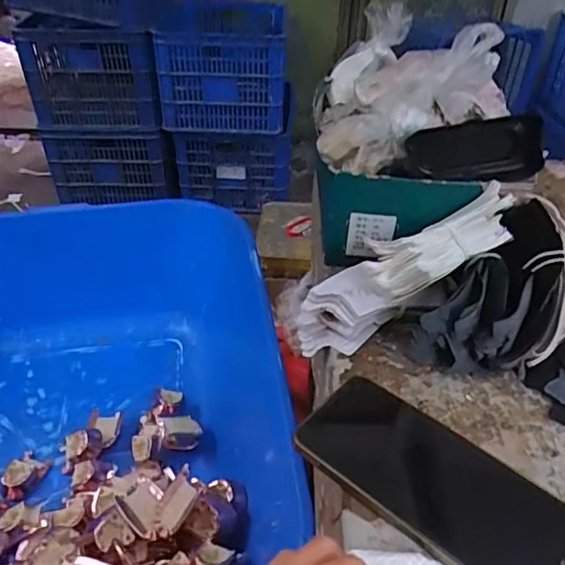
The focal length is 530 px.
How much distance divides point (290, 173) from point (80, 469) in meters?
1.890

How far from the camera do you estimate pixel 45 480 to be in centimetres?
58.6

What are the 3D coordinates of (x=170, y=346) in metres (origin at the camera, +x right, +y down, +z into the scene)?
(-0.161, 0.092, 0.760)

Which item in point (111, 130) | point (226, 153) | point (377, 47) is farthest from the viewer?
point (226, 153)

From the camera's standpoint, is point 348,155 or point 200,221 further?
point 200,221

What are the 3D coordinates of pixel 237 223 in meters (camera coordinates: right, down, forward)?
(-0.060, -0.077, 0.697)

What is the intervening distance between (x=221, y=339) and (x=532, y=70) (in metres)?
2.024

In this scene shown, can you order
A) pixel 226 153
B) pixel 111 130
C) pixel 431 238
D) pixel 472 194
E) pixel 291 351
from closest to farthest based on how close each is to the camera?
pixel 431 238, pixel 472 194, pixel 291 351, pixel 111 130, pixel 226 153

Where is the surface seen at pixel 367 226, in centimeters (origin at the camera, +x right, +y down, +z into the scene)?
(7.6, -5.0, 47.3)

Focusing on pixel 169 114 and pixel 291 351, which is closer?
pixel 291 351

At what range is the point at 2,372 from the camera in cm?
72.1

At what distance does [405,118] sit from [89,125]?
146.3cm

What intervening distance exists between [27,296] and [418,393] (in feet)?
2.019

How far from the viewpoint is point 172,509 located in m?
0.469

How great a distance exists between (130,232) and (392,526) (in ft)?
1.885

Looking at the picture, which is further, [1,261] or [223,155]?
[223,155]

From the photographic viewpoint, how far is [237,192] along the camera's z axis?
200.1 centimetres

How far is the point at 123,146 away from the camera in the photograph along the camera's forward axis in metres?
1.808

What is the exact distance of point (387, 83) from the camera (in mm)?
515

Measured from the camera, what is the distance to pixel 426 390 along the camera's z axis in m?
0.382

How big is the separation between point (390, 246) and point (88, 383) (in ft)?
1.598

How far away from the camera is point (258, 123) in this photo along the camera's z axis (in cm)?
191.2

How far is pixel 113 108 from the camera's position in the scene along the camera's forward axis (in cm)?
175.1
